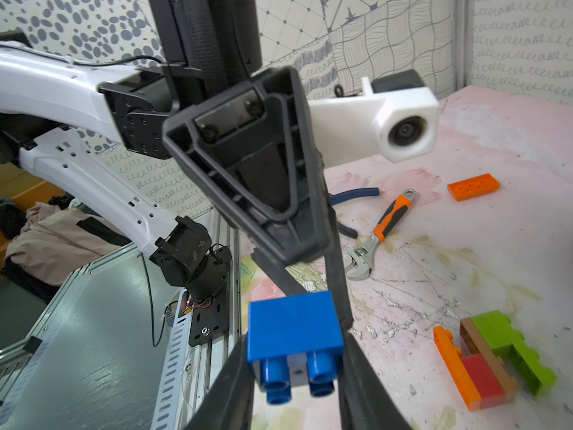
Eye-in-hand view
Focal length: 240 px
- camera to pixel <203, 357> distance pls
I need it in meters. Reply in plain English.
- I'd say 0.385 m.
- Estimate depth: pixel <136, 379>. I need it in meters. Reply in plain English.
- The camera is 0.402 m from pixel <136, 379>.
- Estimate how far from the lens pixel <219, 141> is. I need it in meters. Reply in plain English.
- Roughly 0.105 m.
